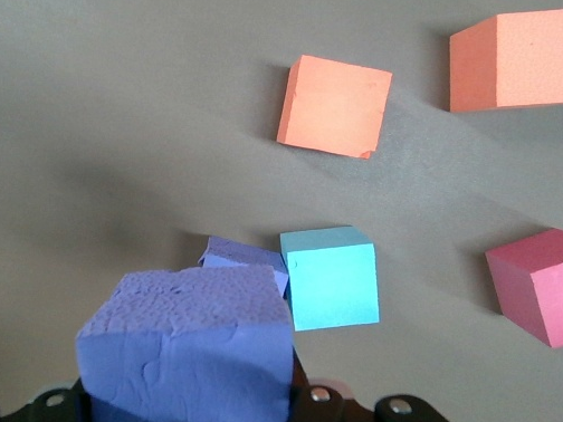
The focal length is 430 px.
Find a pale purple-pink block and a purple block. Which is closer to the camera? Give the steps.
Pale purple-pink block: pixel (536, 270), depth ≈ 29.4 cm
Purple block: pixel (187, 348), depth ≈ 11.8 cm
Depths: 11.8 < 29.4
Closer: purple block
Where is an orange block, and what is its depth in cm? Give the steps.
Pixel: (517, 59)
Edges: (513, 14), (520, 106)
Size in the image = sqrt((520 - 513)^2 + (106 - 14)^2) = 92 px
True size ≈ 5.9 cm
Distance = focal length * true size / size in the image = 430 * 5.9 / 92 = 27.6 cm
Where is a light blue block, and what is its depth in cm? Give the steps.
Pixel: (331, 265)
Edges: (326, 229), (336, 326)
Size in the image = sqrt((336 - 326)^2 + (326 - 229)^2) = 98 px
True size ≈ 7.3 cm
Distance = focal length * true size / size in the image = 430 * 7.3 / 98 = 32.0 cm
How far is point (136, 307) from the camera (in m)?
0.140
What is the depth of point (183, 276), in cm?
17.3
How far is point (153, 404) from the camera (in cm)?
11.8
